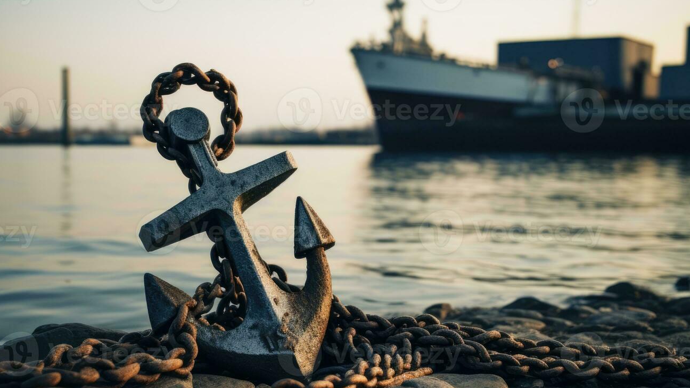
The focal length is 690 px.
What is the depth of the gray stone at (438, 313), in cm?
510.5
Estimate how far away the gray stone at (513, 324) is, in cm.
443.8
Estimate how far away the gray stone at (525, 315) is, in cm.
486.3
